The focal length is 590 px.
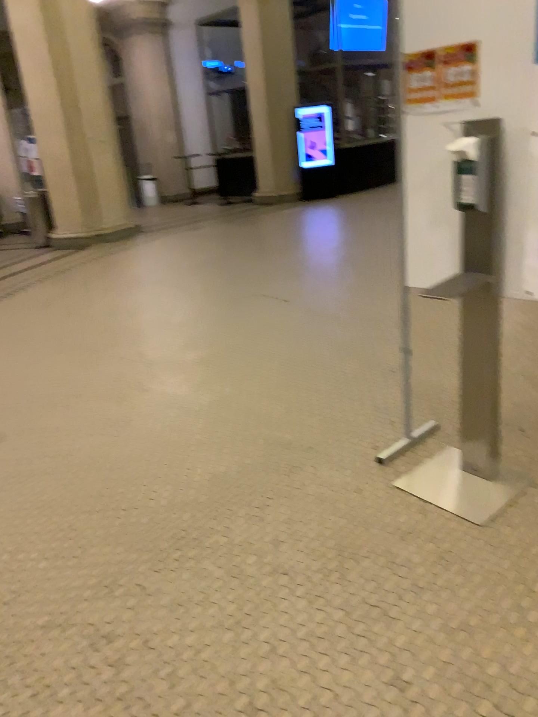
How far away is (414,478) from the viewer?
2.40 metres

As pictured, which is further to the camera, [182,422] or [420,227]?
[182,422]

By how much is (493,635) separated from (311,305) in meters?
3.40

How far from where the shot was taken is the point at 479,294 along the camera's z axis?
6.91 feet

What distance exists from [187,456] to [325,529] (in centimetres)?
87

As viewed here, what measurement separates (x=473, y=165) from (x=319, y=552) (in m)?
1.41

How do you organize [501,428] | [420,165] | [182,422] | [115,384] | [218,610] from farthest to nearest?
[115,384], [182,422], [501,428], [420,165], [218,610]

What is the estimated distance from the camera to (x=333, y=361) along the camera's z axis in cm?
371

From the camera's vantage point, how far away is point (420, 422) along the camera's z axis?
286 centimetres

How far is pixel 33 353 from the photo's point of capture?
452 cm

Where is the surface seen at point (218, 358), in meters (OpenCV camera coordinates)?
(-0.33, 0.05, 3.96)

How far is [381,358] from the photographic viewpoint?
3699 millimetres

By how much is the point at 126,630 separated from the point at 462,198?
1765mm

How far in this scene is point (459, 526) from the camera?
2.10 metres

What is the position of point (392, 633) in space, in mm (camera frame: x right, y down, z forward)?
(356, 807, 1699)

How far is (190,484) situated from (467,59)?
1.93 metres

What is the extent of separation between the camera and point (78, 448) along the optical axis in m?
2.98

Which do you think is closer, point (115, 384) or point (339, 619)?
point (339, 619)

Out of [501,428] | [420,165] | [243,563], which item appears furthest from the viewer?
[501,428]

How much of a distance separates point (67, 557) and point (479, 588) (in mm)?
1429

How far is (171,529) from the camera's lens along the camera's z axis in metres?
2.27

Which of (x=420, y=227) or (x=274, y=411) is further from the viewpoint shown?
(x=274, y=411)

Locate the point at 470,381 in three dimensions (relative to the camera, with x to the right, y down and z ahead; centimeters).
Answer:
(75, 11, 219)
